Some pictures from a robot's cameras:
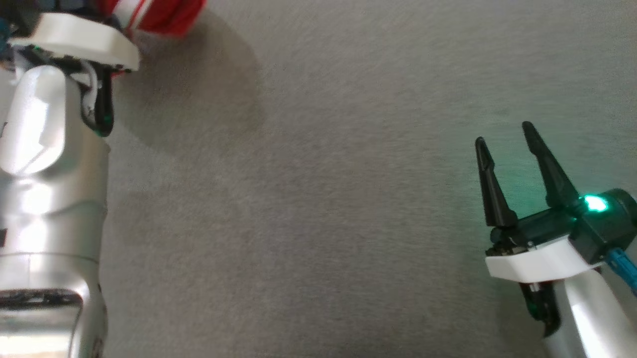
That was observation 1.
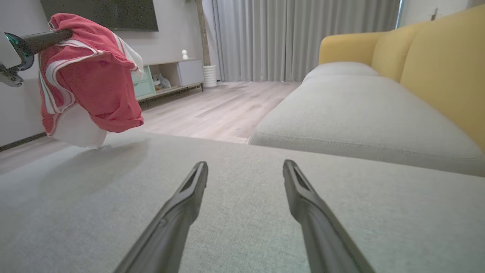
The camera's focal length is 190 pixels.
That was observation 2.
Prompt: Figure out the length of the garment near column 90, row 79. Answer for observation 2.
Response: 228 millimetres

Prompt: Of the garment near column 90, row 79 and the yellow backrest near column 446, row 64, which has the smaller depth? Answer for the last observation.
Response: the garment

